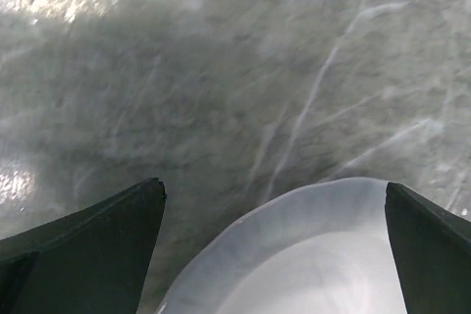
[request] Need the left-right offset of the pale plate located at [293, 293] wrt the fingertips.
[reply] 0.9 centimeters to the right.
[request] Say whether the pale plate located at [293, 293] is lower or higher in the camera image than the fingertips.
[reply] Lower.
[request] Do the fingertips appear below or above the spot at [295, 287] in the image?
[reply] Above.
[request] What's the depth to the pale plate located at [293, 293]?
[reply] Approximately 19.9 centimeters.
